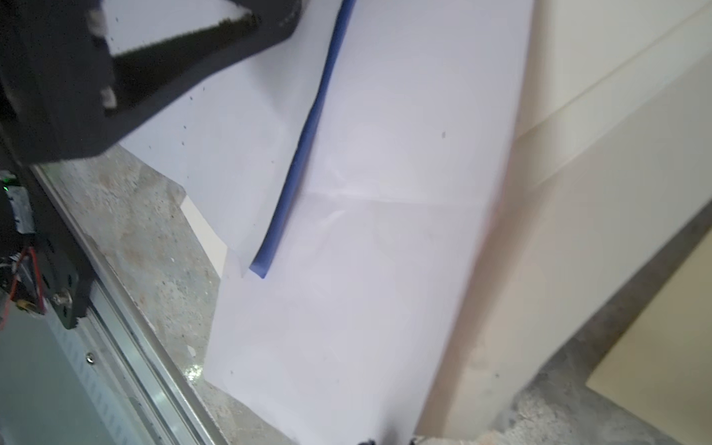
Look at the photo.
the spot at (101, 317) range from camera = 0.274 metres.
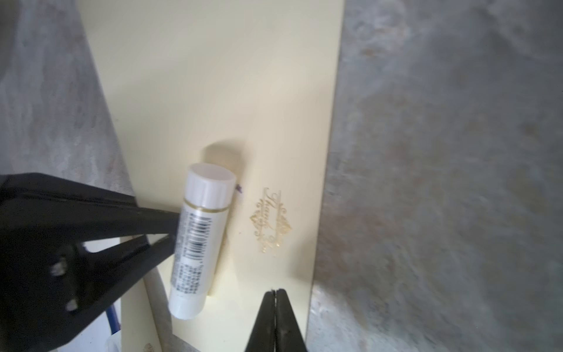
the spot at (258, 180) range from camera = 0.109 metres.
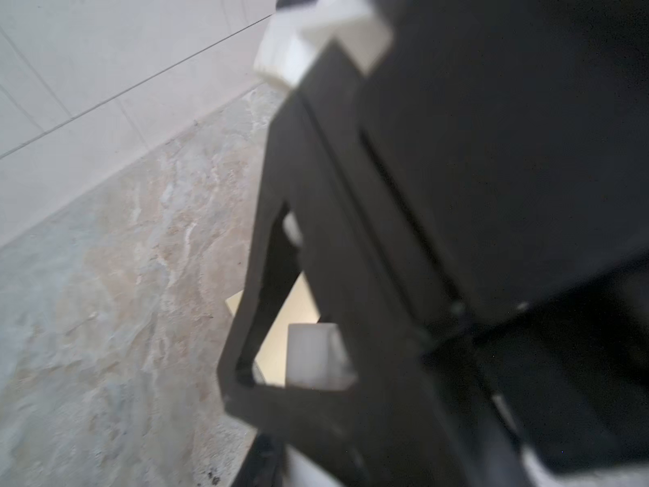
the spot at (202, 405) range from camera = 0.237 metres.
